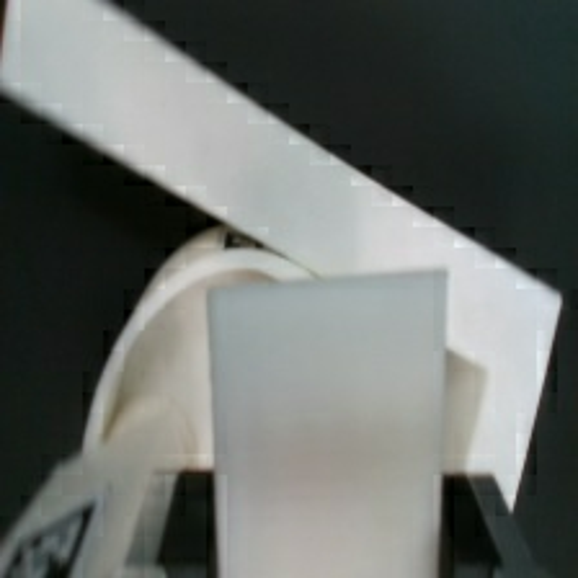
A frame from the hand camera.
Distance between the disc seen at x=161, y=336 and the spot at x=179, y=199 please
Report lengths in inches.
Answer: 1.1
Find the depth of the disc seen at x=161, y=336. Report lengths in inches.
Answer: 5.7
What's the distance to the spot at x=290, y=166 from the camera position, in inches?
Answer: 4.7
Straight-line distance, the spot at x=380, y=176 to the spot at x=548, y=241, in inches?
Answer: 2.8
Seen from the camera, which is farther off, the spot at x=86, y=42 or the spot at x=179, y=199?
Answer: spot at x=179, y=199
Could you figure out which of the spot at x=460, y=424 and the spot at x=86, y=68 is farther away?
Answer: spot at x=460, y=424
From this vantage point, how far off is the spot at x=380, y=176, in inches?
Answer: 6.1
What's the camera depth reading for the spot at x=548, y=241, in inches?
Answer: 6.5
